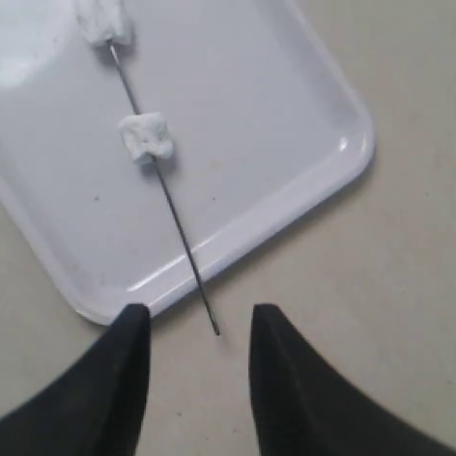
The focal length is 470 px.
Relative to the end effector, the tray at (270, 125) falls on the right.
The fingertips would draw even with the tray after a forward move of 17 centimeters.
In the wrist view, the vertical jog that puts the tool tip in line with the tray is 2 centimeters up.
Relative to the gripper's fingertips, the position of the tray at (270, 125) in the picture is higher.
